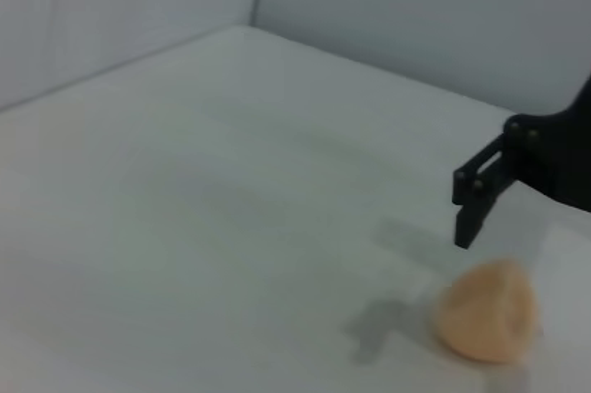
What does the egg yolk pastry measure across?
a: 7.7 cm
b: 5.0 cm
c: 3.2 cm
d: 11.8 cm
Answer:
b
